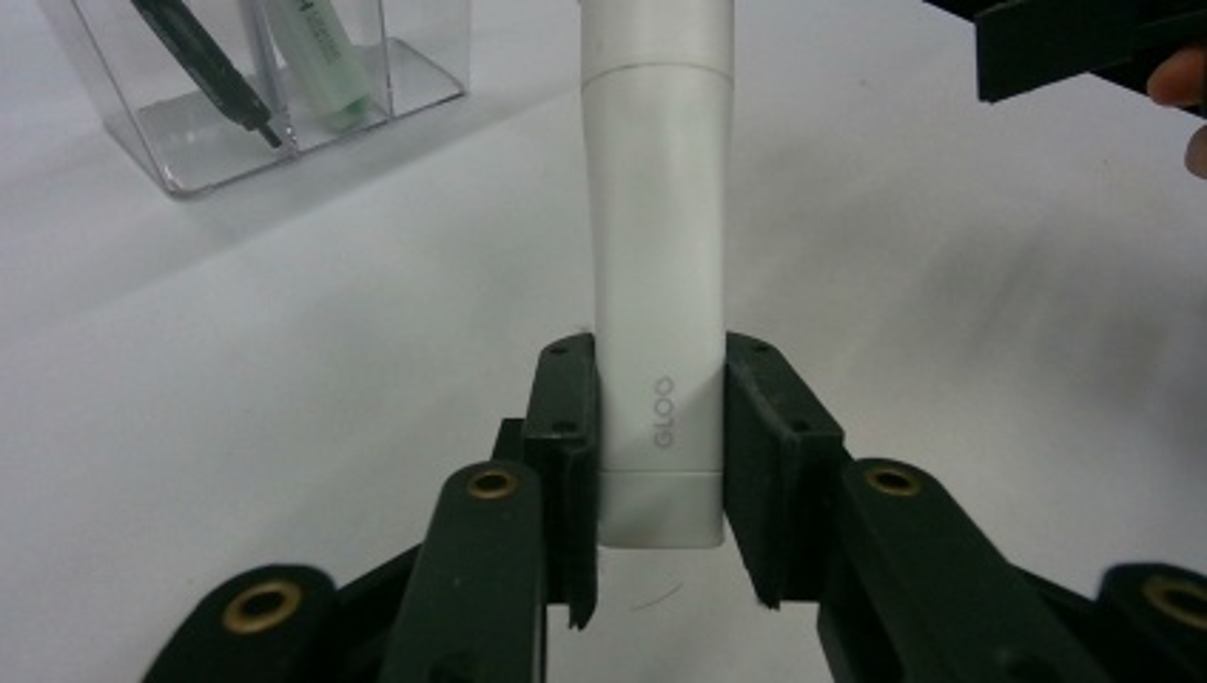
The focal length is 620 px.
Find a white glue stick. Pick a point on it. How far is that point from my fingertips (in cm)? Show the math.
Where the fingertips would meet: at (659, 377), depth: about 11.2 cm
White glue stick: at (656, 271), depth: about 7.7 cm
Ahead = object depth - fingertip depth = 7.7 - 11.2 = -3.5 cm
Right of the fingertips: about -0.4 cm
Down from the fingertips: about -1.5 cm
Distance = sqrt(ahead^2 + right^2 + down^2) = sqrt((-3.5)^2 + (-0.4)^2 + (-1.5)^2) = 3.8 cm
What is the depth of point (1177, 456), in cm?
20.4
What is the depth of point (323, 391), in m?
0.168
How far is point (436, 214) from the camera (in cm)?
21.9
